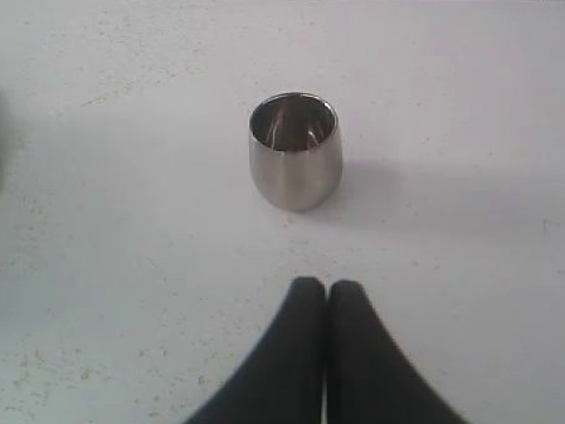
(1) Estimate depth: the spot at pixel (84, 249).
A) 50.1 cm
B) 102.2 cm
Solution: A
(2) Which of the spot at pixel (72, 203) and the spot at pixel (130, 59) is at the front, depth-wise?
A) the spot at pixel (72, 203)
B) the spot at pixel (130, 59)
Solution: A
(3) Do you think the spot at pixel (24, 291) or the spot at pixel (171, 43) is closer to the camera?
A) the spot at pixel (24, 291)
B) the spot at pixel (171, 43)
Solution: A
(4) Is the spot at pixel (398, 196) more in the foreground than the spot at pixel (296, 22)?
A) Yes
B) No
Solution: A
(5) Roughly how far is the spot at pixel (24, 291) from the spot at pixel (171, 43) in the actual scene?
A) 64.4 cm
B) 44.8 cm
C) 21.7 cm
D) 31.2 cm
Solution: D
